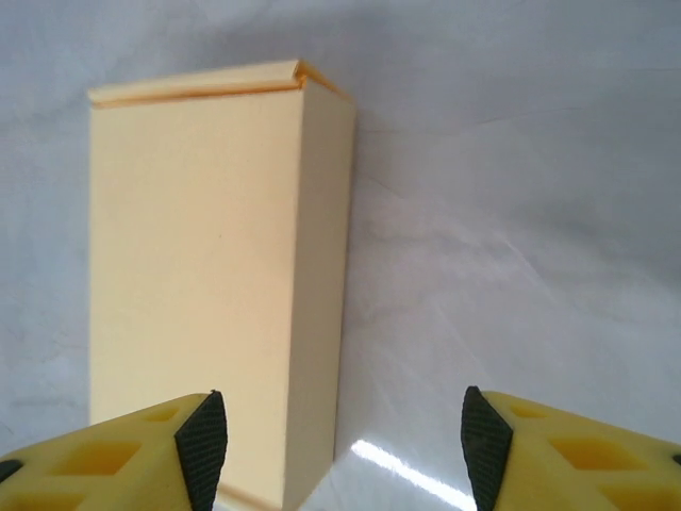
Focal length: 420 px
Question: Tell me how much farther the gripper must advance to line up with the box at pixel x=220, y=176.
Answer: About 3.0in.

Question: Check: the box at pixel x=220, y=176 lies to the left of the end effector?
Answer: Yes.

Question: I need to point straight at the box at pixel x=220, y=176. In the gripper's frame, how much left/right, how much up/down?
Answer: 1.6in left, 1.3in up.

